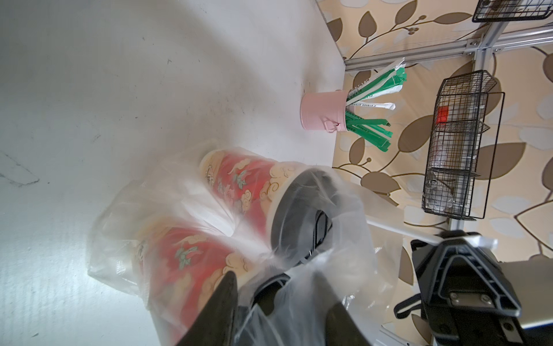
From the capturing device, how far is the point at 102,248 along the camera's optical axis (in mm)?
189

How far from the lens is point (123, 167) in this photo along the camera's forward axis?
19.6 centimetres

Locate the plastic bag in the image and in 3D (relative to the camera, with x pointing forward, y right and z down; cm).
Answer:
[114,239], at (19.5, -16.5, 6.4)

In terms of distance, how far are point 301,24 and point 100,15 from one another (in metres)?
0.41

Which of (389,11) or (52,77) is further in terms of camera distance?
(389,11)

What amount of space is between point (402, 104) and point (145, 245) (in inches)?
33.31

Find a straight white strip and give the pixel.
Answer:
[419, 233]

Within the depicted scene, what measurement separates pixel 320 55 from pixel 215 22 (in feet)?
1.26

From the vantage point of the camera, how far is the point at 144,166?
212 millimetres

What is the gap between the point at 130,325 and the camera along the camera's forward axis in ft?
0.72

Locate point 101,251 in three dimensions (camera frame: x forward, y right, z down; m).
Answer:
(0.189, -0.172, 0.073)

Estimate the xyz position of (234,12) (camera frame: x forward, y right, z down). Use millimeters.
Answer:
(289, -62, -224)

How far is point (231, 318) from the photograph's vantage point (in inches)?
3.11

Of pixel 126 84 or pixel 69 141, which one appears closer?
pixel 69 141

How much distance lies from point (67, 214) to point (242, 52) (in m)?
0.29

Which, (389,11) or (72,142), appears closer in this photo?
(72,142)

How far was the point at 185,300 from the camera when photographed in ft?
0.41

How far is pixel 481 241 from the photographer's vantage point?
7.05 inches

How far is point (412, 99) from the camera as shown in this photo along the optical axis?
693 mm
